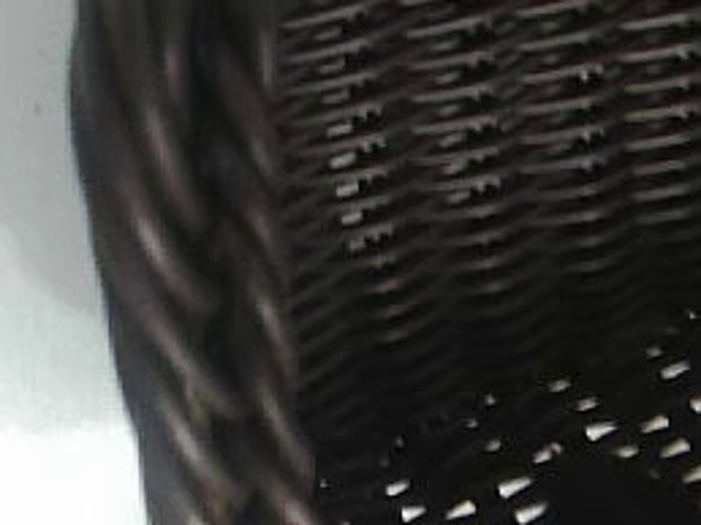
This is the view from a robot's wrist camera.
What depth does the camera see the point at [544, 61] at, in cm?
approx. 23.1 centimeters

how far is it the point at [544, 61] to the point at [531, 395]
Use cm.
approx. 6.3 centimeters

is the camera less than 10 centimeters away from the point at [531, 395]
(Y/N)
N

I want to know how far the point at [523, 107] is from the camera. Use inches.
approx. 9.2 inches

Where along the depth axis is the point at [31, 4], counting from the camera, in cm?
approx. 19.2 centimeters

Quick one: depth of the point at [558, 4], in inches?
approx. 8.9 inches

